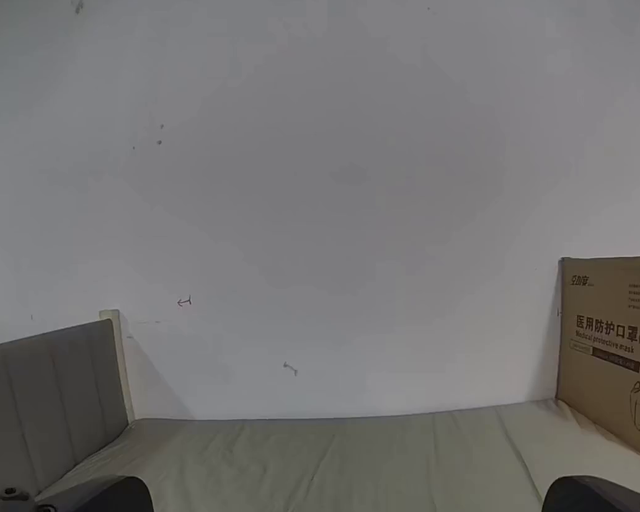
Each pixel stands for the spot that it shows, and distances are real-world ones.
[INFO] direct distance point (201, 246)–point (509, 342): 104.9 centimeters
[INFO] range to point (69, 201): 112.1 centimeters
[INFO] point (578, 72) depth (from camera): 104.5 centimeters
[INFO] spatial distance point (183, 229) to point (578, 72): 158.7 centimeters
